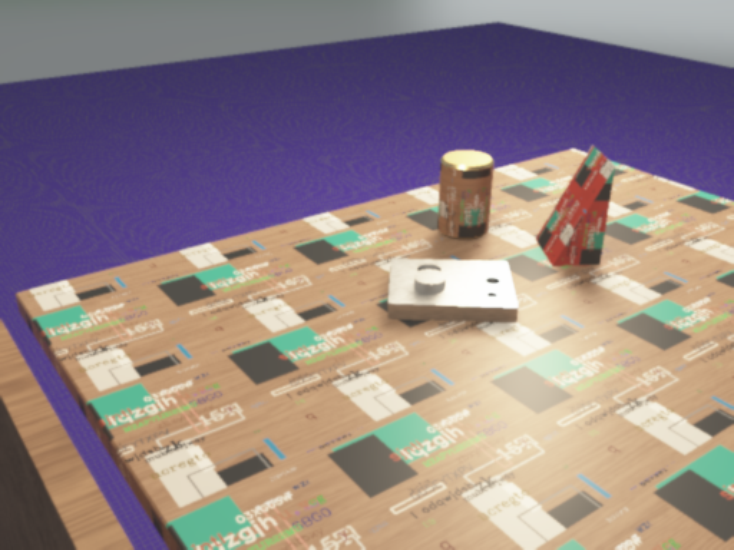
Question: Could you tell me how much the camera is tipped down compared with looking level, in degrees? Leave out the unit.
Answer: 27

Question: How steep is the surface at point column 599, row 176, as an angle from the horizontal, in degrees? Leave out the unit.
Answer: 66

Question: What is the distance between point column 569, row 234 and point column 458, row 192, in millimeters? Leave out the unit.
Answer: 161

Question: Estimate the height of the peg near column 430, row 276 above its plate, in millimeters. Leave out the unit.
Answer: 14

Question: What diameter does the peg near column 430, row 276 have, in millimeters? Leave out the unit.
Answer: 38

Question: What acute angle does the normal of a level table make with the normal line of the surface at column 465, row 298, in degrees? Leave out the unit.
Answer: 1

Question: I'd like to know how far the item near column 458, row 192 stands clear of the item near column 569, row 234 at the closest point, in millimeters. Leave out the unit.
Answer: 67

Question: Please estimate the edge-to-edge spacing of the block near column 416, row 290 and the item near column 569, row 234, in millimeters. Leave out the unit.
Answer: 72

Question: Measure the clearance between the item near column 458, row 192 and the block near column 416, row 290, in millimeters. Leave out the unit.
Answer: 105

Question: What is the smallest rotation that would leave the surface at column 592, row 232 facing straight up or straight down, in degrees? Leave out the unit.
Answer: 90

